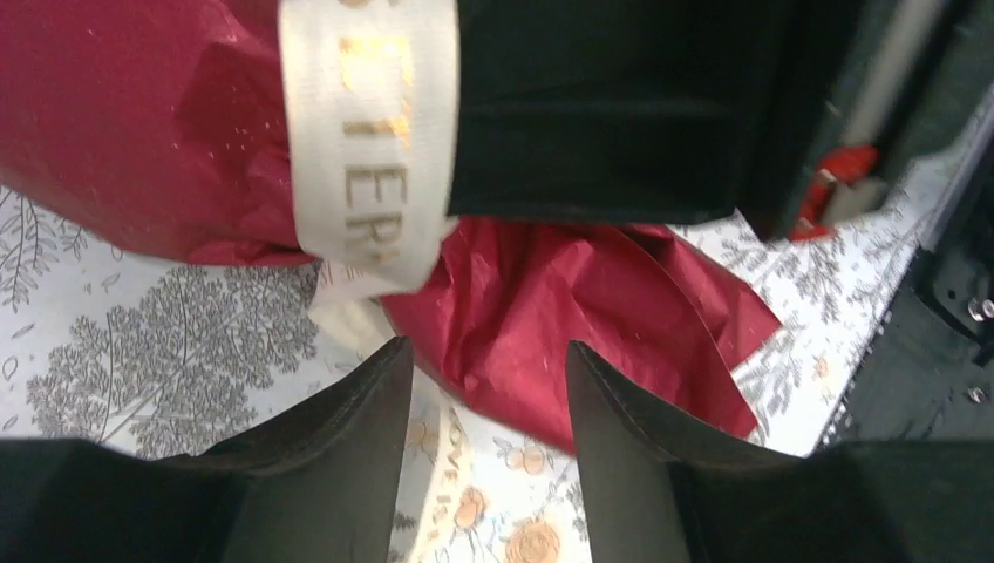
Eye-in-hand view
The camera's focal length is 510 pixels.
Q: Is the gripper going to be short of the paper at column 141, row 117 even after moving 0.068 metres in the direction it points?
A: Nope.
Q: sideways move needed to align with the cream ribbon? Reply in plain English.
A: Approximately 0.018 metres to the left.
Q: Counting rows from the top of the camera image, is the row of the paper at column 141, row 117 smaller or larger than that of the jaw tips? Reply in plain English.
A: The row number is smaller for the paper at column 141, row 117.
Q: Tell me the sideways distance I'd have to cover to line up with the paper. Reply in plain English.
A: Close to 0.106 metres to the left.
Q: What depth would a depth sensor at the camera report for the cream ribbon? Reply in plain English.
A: The camera is 0.078 metres from the cream ribbon.
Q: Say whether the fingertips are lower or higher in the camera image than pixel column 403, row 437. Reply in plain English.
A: In the camera image, the fingertips appear higher than pixel column 403, row 437.
